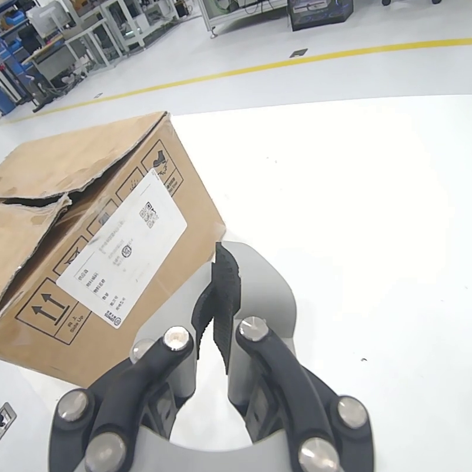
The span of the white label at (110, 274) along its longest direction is 5 in.
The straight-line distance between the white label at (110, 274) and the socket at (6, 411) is 52 in.
